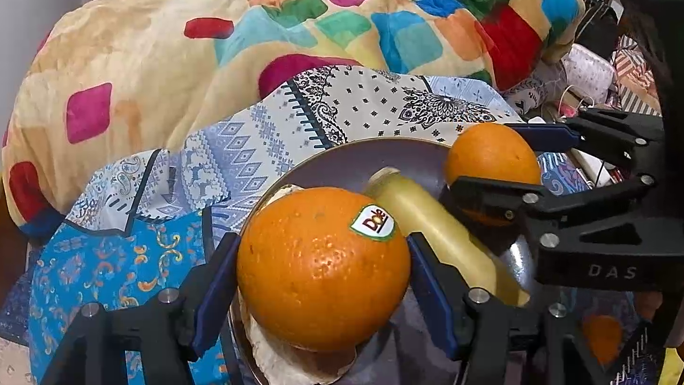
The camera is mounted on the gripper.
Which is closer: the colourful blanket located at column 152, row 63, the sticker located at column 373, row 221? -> sticker
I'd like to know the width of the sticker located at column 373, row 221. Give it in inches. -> 0.5
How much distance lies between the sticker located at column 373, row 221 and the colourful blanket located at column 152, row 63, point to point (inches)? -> 15.4
